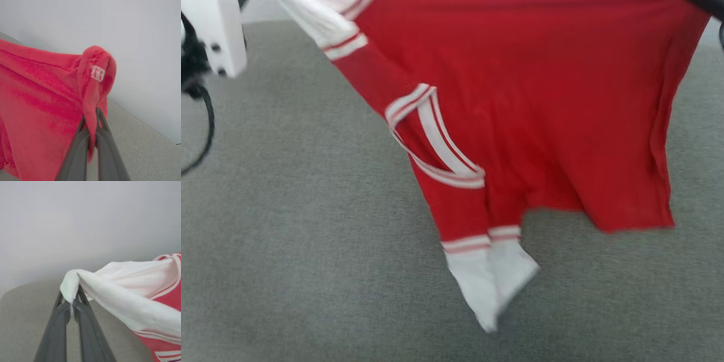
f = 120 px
The camera sees the surface at <79, 256> at a depth of 54.4 cm.
Between the surface at <56, 243> and the surface at <13, 335>, the one more in the foreground is the surface at <13, 335>.
Going straight from the pale wall at <37, 219> to the surface at <30, 212> covers 2.8 cm.
Relative to the camera, the pale wall at <37, 219> sits at a depth of 38.3 cm.
A straight line from the surface at <0, 323> to the surface at <56, 243> would be 34.6 cm long.
The surface at <30, 212> lies at roughly 36.3 cm from the camera.
